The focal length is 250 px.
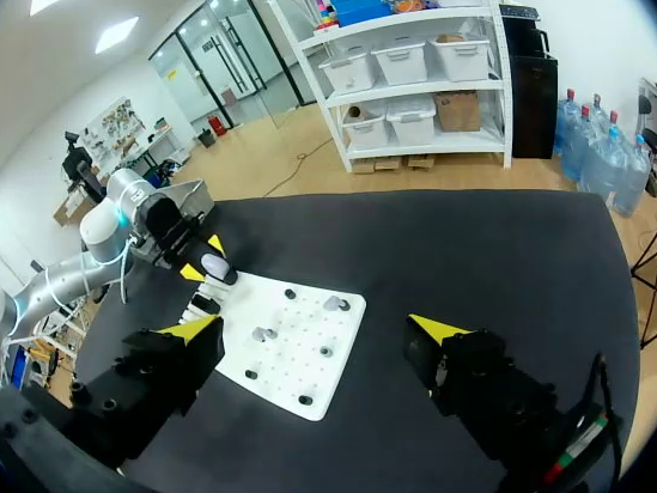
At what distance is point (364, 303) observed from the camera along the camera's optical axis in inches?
11.63

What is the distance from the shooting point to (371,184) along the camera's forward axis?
5.393 feet

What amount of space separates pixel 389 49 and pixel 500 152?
3.320ft

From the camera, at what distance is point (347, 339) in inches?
10.70

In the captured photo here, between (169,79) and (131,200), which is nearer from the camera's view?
(131,200)

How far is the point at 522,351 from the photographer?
189mm

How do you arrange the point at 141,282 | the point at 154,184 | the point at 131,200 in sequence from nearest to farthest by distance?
the point at 131,200
the point at 141,282
the point at 154,184

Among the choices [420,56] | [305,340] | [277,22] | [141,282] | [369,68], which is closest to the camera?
[305,340]

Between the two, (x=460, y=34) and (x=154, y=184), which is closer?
(x=460, y=34)

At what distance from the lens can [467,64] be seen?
0.88 m

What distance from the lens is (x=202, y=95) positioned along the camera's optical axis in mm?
3518

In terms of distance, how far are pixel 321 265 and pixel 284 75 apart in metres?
3.64

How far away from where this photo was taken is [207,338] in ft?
0.31

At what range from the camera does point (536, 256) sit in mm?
239

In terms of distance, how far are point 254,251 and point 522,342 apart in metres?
0.43

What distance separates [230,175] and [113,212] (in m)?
2.46

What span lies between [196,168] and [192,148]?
4.457ft

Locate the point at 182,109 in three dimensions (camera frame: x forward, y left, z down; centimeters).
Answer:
(383.3, 287.5, -266.0)

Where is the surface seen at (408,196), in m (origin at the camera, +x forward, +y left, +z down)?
(0.386, -0.128, -0.078)

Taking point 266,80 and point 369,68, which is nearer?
point 369,68

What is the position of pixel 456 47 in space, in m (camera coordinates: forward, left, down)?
(0.816, -0.631, -0.946)

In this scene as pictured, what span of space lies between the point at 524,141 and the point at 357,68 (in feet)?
3.78

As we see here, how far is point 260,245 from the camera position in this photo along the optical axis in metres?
0.44
